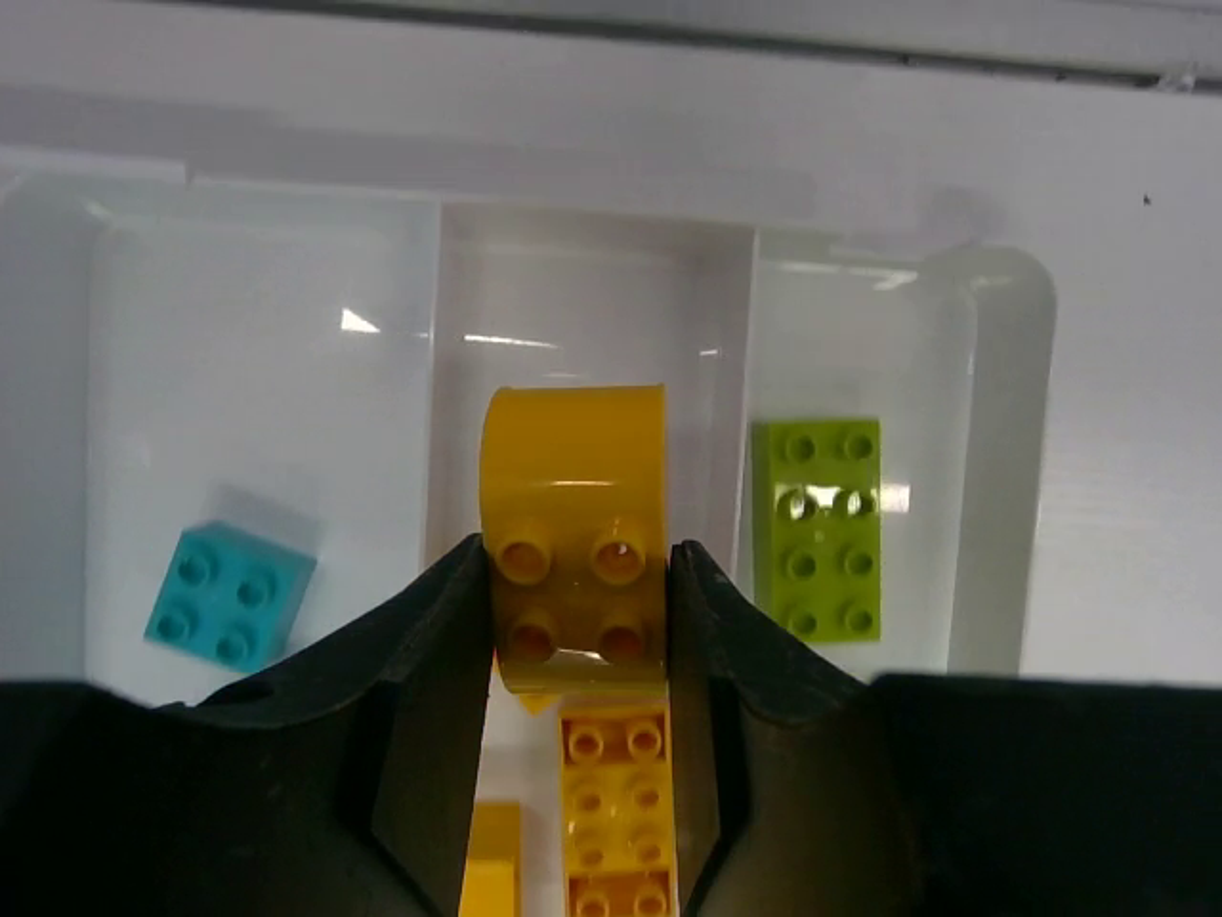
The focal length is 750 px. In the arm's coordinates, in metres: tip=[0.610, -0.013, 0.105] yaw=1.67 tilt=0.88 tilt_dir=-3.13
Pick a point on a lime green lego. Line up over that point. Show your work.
Lime green lego: at (816, 467)
Going straight down, the gripper lands at: (575, 555)
Error right in the picture ≈ 0.068 m
Error up in the picture ≈ 0.017 m
Picture right, in the arm's axes = (cos(yaw), sin(yaw)) = (cos(1.67), sin(1.67)) = (-0.099, 0.995)
Picture up, in the arm's axes = (-sin(yaw), cos(yaw)) = (-0.995, -0.099)
Move = error right · picture right + error up · picture up = 0.068 · (-0.099, 0.995) + 0.017 · (-0.995, -0.099) = (-0.024, 0.066) m
Goal = tip + move = (0.610, -0.013) + (-0.024, 0.066) = (0.586, 0.053) m
Distance to move = √((-0.024)² + 0.066²) = 0.070 m
Lined up before moving (within 0.02 m)? 0.070 ≥ 0.02, so no
